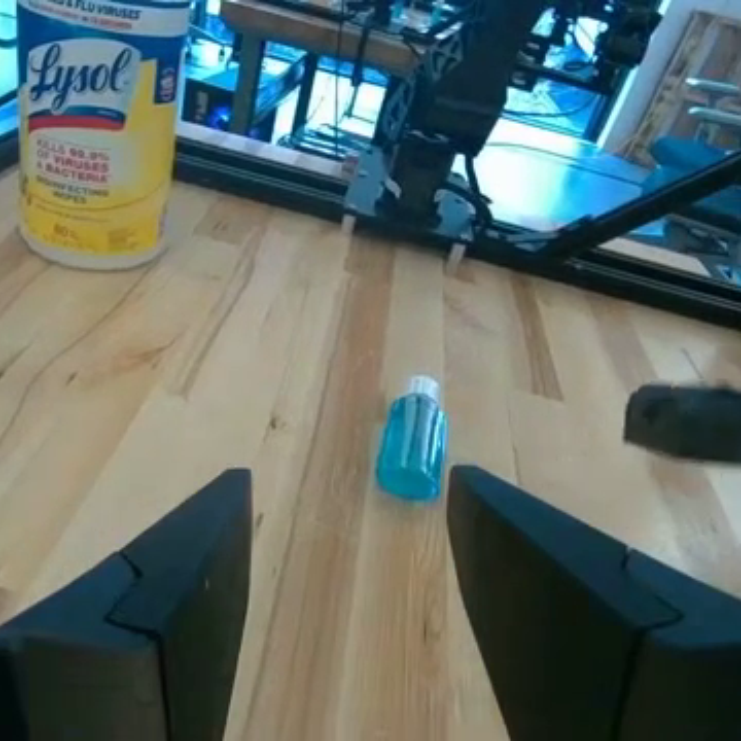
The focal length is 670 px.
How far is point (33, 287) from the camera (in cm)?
44.9
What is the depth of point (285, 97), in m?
2.670
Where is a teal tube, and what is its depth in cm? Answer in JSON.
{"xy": [412, 441], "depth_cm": 36.7}
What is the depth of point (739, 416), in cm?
18.2
